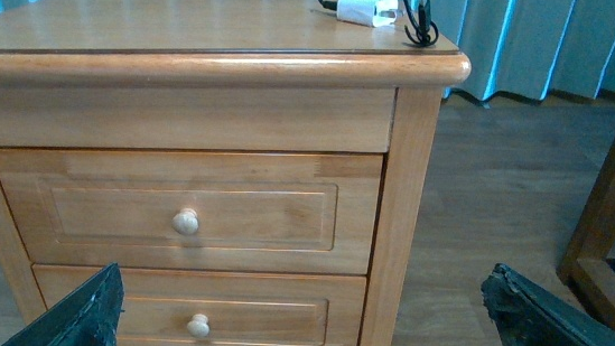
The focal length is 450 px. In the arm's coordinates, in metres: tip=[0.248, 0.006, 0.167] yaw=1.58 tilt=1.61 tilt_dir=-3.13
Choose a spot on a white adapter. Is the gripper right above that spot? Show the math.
White adapter: at (369, 9)
Going straight down, the gripper lands: below the image
Error right in the image: about 0.091 m
Error up in the image: about 0.353 m
Image right, in the arm's axes = (cos(yaw), sin(yaw)) = (cos(1.58), sin(1.58)) = (-0.009, 1.000)
Image up, in the arm's axes = (-sin(yaw), cos(yaw)) = (-1.000, -0.009)
Move = error right * image right + error up * image up = 0.091 * (-0.009, 1.000) + 0.353 * (-1.000, -0.009) = (-0.354, 0.088) m
New position = tip + move = (0.248, 0.006) + (-0.354, 0.088) = (-0.106, 0.094) m
Length of the move = sqrt((-0.354)^2 + 0.088^2) = 0.365 m
Lined up (within 0.02 m)? 0.365 >= 0.02, so no
